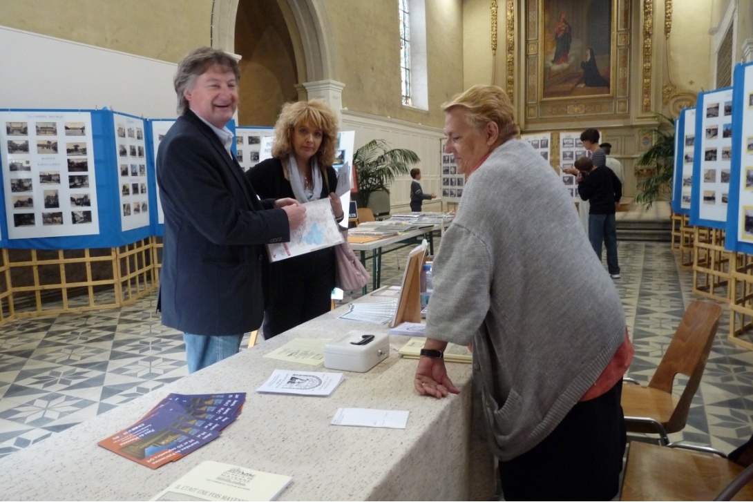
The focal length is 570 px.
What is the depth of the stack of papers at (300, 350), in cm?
202.1
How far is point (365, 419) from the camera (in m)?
1.48
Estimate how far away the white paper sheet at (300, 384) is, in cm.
171.7
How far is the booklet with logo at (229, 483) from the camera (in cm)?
115.4
